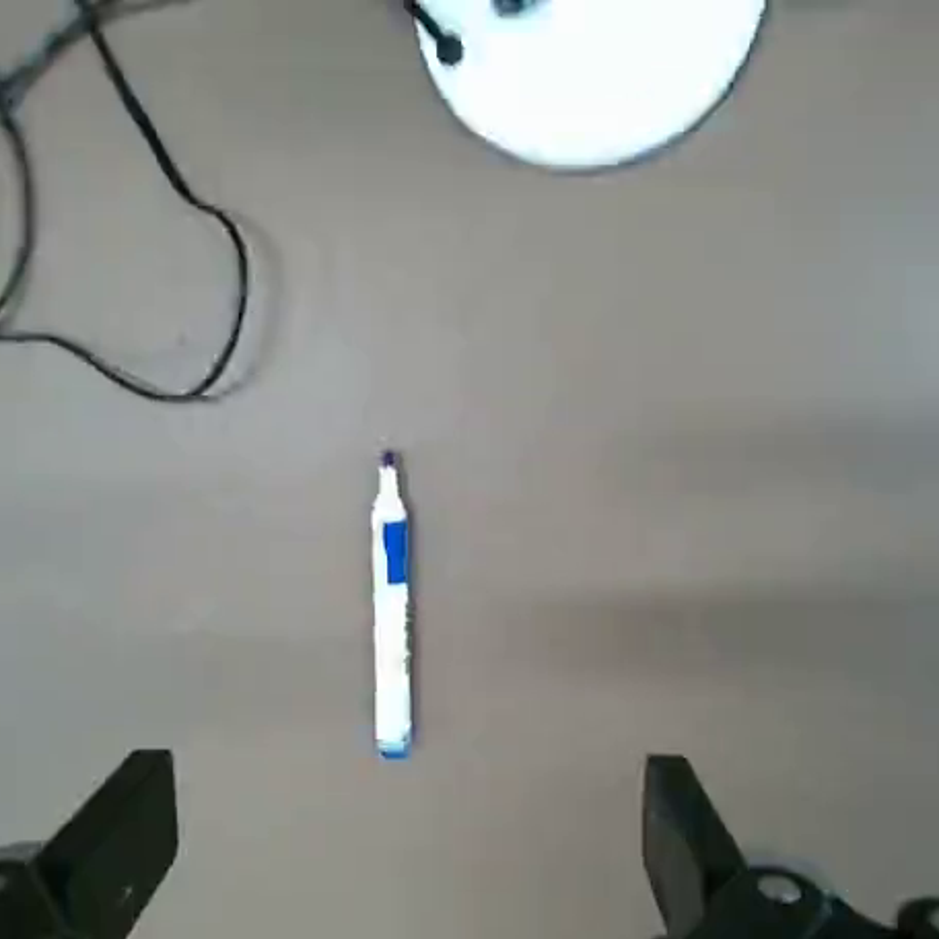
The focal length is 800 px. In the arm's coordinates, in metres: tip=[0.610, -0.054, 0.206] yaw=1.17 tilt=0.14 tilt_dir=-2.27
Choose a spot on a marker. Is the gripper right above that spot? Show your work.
Marker: pixel (394, 639)
Spot straight below the gripper: (505, 581)
Offset right in the image ~ -0.049 m
Offset up in the image ~ -0.025 m
Image right, in the arm's axes = (cos(yaw), sin(yaw)) = (cos(1.17), sin(1.17)) = (0.390, 0.921)
Image up, in the arm's axes = (-sin(yaw), cos(yaw)) = (-0.921, 0.390)
Move = offset right * image right + offset up * image up = -0.049 * (0.390, 0.921) + (-0.025) * (-0.921, 0.390) = (0.004, -0.055) m
Target = tip + move = (0.610, -0.054) + (0.004, -0.055) = (0.614, -0.109) m
Distance to move = sqrt(0.004**2 + (-0.055)**2) = 0.055 m
Lined up (within 0.02 m)? 0.055 >= 0.02, so no
